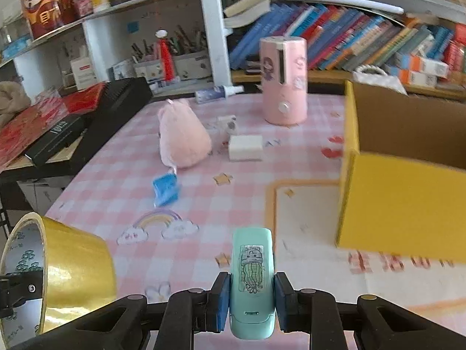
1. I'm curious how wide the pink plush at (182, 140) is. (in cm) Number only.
7
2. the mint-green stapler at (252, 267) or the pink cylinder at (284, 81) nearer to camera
mint-green stapler
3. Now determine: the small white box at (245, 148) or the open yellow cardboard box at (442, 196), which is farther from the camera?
small white box
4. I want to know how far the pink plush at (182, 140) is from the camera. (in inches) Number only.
15
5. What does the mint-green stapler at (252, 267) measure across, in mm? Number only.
18
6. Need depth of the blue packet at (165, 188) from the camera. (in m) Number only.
0.36
